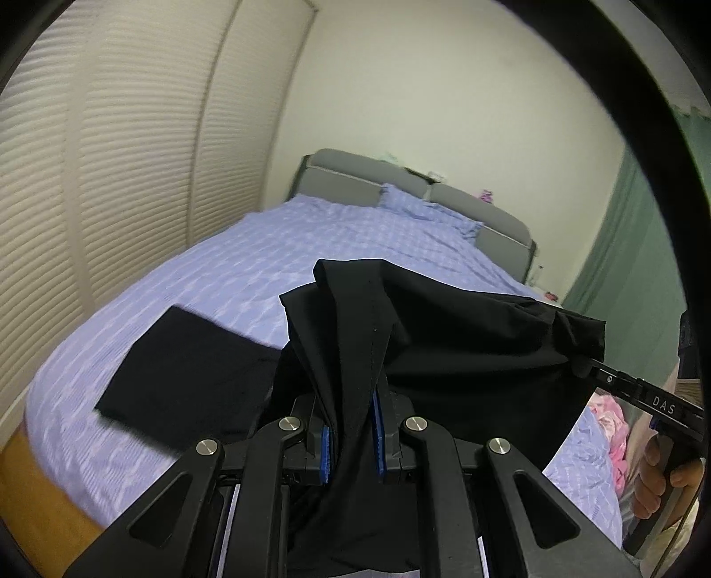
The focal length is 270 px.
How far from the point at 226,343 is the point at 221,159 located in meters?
1.482

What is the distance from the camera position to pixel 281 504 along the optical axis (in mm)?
50

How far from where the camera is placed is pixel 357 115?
1.716m

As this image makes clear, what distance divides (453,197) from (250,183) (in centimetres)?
149.8

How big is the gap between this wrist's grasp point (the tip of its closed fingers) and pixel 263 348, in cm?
36.9

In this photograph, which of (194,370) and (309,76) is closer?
(194,370)

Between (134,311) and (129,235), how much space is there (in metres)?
0.743

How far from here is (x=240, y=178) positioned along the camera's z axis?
171.0 cm

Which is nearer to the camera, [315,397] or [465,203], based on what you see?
[315,397]

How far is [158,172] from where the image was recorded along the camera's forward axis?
976 millimetres

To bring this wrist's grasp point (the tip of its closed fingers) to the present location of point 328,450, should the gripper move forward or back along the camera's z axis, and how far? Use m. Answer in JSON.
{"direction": "back", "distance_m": 0.058}

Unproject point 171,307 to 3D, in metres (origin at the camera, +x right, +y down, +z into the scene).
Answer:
(-0.369, 0.015, 0.474)

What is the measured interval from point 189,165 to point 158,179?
23.7cm

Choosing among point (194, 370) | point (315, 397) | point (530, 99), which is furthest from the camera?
point (530, 99)

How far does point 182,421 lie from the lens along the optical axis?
30.9 cm

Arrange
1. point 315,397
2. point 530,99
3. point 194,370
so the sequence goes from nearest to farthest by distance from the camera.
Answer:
point 315,397
point 194,370
point 530,99

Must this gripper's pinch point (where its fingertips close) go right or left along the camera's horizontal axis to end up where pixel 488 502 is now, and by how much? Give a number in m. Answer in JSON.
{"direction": "right", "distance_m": 0.037}

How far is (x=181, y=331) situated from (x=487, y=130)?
87.06 inches

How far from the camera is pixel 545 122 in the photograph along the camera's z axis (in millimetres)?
1397

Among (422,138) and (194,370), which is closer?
(194,370)

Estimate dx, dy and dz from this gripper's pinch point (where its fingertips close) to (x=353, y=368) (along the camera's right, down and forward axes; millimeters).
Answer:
(1, -10, -34)

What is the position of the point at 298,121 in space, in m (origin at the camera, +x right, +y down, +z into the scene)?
(-0.414, -1.406, 1.785)

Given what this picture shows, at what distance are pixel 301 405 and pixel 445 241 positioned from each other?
1503mm

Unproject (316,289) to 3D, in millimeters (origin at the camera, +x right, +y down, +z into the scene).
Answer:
(-16, -5, 123)

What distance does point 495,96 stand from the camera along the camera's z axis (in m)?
1.429

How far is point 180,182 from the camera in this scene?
3.808ft

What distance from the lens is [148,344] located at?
0.387 metres
